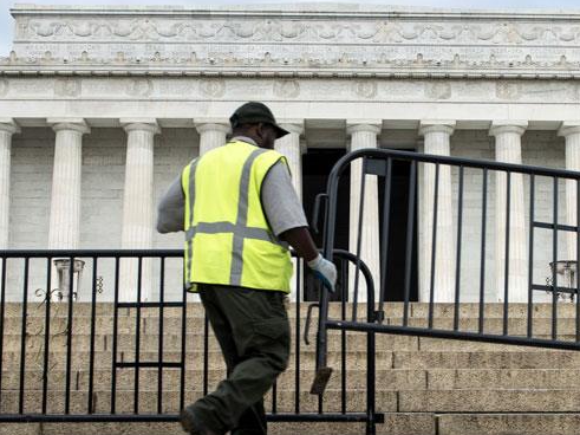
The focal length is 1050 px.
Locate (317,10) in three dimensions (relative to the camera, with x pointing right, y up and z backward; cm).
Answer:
(102, 766, -3911)

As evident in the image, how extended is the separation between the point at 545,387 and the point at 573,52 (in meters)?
31.8

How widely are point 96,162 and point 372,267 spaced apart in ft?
39.0

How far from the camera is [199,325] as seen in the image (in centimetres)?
1249

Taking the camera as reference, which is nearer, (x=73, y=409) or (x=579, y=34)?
(x=73, y=409)

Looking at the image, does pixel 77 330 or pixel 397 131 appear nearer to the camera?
pixel 77 330

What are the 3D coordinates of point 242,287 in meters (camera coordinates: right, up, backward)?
(-0.26, -0.39, -5.83)

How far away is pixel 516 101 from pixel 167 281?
1371cm

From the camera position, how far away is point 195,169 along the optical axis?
20.3 ft

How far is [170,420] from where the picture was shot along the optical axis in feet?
22.3

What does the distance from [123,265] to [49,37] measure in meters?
11.2

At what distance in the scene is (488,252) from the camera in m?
35.0

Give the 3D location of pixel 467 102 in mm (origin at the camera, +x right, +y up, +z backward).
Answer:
(6177, 4035, -36346)

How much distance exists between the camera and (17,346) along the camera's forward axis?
1102 cm

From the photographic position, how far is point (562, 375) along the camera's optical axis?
8.84 meters

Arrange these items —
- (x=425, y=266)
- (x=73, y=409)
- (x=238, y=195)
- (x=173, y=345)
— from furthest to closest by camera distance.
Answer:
(x=425, y=266), (x=173, y=345), (x=73, y=409), (x=238, y=195)

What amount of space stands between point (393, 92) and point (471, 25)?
488 cm

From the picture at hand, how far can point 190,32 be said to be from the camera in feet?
131

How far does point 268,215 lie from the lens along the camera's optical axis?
593cm

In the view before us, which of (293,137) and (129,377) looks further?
(293,137)

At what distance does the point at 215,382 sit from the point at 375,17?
3205cm

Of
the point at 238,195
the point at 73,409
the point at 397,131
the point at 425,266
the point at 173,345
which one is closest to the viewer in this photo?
the point at 238,195

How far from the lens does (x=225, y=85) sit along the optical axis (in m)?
37.0
